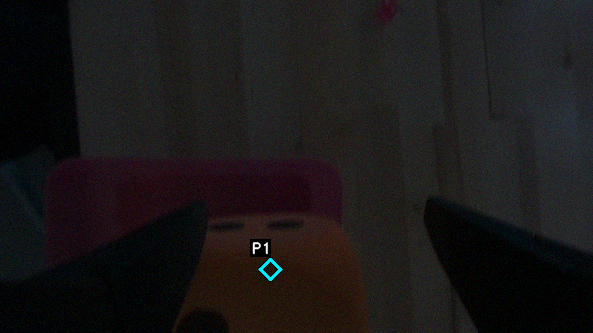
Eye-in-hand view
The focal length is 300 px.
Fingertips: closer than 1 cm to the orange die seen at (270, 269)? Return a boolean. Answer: false
